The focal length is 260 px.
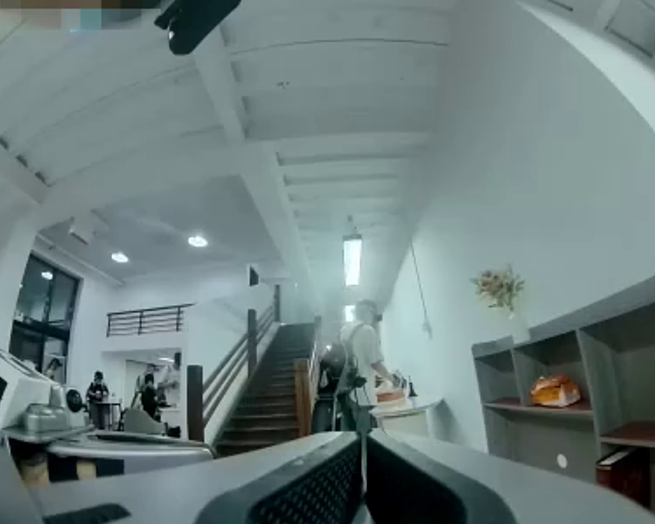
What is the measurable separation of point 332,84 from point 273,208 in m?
1.19

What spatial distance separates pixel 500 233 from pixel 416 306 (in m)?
1.54

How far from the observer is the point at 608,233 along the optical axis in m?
0.46

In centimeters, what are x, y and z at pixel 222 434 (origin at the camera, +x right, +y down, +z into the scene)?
(-160.3, 241.6, 326.3)

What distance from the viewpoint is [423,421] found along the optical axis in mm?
1389

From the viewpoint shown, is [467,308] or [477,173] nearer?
[477,173]

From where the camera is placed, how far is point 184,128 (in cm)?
177.8

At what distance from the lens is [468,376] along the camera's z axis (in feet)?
4.36

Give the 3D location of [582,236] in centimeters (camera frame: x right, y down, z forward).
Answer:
(71.7, -10.2, 55.3)

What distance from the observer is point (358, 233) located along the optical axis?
3163 mm

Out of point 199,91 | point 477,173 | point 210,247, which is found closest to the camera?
point 477,173

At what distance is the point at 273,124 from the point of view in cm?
181.1

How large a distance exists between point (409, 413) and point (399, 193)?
6.560 feet

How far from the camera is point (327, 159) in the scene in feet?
7.16

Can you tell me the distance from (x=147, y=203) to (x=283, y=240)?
1.52m

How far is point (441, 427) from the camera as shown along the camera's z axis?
174.0cm

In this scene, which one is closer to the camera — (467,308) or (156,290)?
(467,308)

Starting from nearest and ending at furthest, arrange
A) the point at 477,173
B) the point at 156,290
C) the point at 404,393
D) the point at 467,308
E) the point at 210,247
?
1. the point at 477,173
2. the point at 467,308
3. the point at 404,393
4. the point at 210,247
5. the point at 156,290

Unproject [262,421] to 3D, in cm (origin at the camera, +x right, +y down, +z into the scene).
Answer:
(-99.7, 225.8, 336.9)

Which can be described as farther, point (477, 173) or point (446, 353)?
point (446, 353)

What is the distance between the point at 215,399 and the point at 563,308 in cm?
417.7

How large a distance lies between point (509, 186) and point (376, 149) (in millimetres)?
1350

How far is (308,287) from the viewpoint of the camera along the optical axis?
419.4 cm
